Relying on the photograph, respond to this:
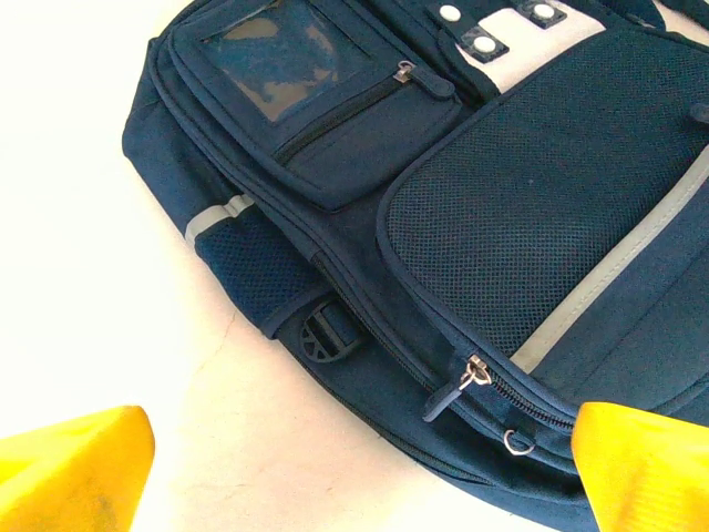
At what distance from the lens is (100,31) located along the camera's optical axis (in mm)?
347

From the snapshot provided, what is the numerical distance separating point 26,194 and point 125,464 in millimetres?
292

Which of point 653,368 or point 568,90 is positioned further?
point 568,90

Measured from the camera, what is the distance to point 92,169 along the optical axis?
0.31 m

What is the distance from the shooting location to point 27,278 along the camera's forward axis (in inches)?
10.99

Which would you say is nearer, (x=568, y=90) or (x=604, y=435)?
(x=604, y=435)

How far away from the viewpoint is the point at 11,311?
27.2 cm

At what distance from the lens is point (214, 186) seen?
0.27m

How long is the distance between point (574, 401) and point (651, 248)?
3.32 inches

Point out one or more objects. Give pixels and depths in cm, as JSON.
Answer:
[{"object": "pale counter", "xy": [89, 222], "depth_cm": 29.5}, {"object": "black plastic buckle", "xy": [324, 333], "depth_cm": 24.3}]

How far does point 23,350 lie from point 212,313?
4.51 inches

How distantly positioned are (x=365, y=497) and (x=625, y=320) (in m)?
0.18

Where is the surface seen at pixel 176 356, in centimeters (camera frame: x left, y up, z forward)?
(11.2, -5.7, 27.4)

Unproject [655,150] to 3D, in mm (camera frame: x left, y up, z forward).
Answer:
(-161, 62, 231)

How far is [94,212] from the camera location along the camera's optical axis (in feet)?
0.97

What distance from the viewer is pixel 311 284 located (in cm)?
25.0

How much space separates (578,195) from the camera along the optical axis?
0.22 meters

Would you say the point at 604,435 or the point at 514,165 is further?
the point at 514,165
